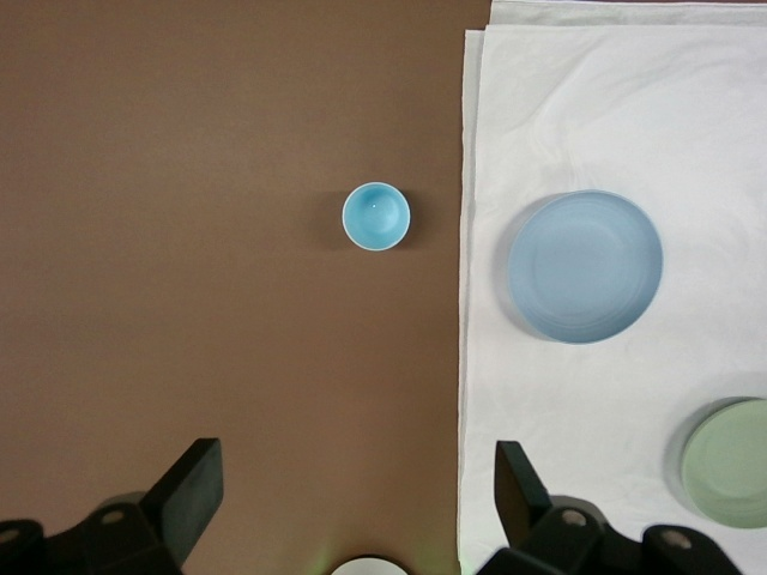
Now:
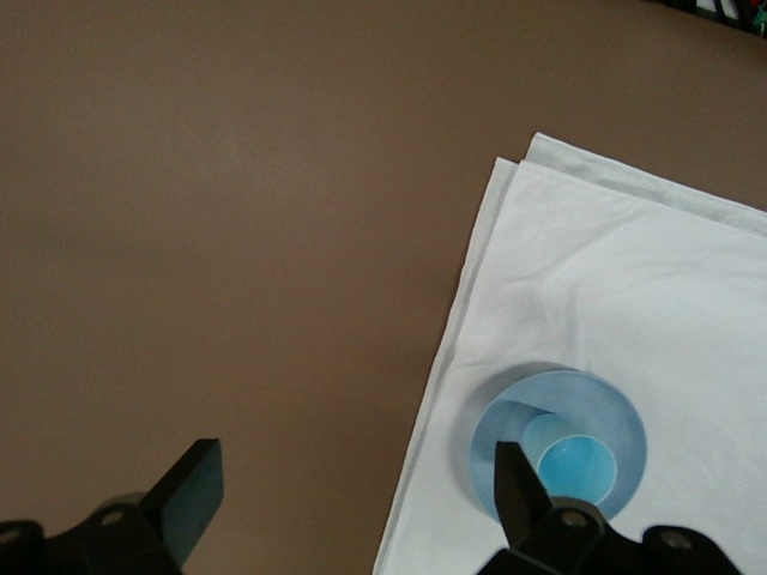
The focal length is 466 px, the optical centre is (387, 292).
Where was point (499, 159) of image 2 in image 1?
[467, 32]
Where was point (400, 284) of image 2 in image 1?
[414, 162]
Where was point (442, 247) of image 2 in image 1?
[440, 121]
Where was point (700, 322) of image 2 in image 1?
[682, 120]
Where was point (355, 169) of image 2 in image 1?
[351, 77]
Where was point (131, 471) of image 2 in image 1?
[245, 377]
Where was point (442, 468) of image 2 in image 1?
[492, 309]
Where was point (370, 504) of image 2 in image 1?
[441, 355]
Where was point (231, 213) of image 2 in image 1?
[263, 145]
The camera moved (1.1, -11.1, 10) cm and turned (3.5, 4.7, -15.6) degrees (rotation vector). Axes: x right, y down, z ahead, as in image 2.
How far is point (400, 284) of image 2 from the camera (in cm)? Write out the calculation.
Match in image 1: (414, 162)
Lens distortion: small
Without the rotation = (414, 162) rotated by (-3.5, -4.7, 15.6) degrees = (406, 199)
Disparity in y = 199 - 284 = -85 px
Pixels from centre = 199 - 292 = -93 px
Depth = (focal length * move down - pixels from centre * move ahead) / disparity = (466 * (-11.1) - (-93) * 10) / (-85) = (-5172.6 - (-930)) / (-85) = -4242.6 / (-85) = 49.9 cm
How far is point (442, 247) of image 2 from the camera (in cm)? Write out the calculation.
Match in image 1: (440, 121)
Lens distortion: small
Without the rotation = (440, 121) rotated by (-3.5, -4.7, 15.6) degrees = (440, 168)
Disparity in y = 168 - 247 = -79 px
Pixels from centre = 168 - 292 = -124 px
Depth = (focal length * move down - pixels from centre * move ahead) / disparity = (466 * (-11.1) - (-124) * 10) / (-79) = (-5172.6 - (-1240)) / (-79) = -3932.6 / (-79) = 49.8 cm
